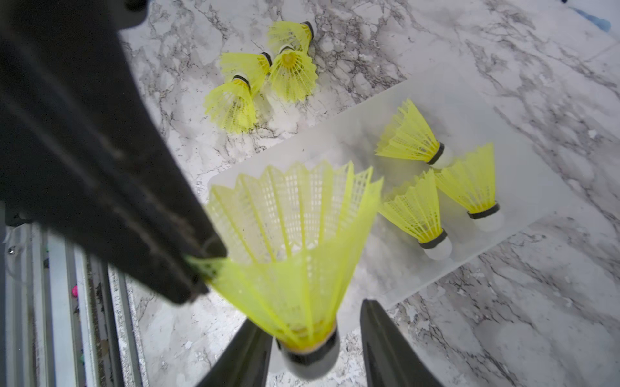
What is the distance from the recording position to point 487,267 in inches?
8.62

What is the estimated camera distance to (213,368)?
61mm

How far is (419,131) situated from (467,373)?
213 millimetres

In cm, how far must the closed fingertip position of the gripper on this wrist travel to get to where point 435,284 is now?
17.8

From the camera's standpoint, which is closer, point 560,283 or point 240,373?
point 240,373

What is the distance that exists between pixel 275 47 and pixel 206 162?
0.173 m

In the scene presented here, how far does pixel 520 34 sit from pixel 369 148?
0.283m

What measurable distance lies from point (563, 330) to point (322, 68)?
0.378 meters

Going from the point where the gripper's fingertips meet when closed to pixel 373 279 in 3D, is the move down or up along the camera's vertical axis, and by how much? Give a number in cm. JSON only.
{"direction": "down", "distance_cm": 3.3}

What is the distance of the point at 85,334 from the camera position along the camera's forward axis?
227 mm

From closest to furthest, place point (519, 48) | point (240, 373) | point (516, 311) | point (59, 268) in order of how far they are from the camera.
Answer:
point (240, 373)
point (516, 311)
point (59, 268)
point (519, 48)

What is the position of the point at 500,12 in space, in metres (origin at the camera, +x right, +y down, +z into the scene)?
(0.287, -0.255, 0.328)

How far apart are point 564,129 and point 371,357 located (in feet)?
1.171

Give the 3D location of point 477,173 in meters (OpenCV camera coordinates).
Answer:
(0.155, -0.017, 0.202)

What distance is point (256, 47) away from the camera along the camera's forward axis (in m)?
0.344

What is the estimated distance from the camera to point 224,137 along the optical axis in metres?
0.296

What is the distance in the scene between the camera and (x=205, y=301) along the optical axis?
0.758ft

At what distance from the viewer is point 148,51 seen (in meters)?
0.364

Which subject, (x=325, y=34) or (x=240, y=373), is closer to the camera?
(x=240, y=373)

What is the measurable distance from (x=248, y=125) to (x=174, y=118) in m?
0.118

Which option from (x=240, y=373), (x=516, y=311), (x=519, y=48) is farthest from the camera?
(x=519, y=48)

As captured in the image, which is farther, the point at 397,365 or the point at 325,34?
the point at 325,34

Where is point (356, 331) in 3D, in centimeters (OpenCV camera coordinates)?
(4.4, 12.6, 21.1)

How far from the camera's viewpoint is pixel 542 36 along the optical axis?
30.7 cm

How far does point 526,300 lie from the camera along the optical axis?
0.207m

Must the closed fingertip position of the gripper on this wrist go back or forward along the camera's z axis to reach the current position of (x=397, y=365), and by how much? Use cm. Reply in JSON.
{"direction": "back", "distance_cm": 3.3}

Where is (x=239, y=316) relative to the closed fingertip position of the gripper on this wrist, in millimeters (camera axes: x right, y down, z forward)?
(-75, 69, 128)
